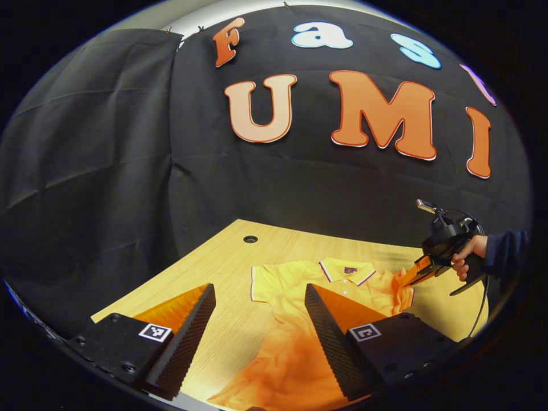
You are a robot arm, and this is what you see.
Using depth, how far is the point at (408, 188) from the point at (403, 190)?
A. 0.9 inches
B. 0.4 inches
A.
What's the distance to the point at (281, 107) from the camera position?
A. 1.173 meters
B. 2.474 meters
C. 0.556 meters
C.
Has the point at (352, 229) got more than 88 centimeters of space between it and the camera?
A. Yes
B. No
B.
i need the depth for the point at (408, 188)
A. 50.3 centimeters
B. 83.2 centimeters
A.
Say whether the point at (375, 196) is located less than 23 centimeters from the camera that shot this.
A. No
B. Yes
A.
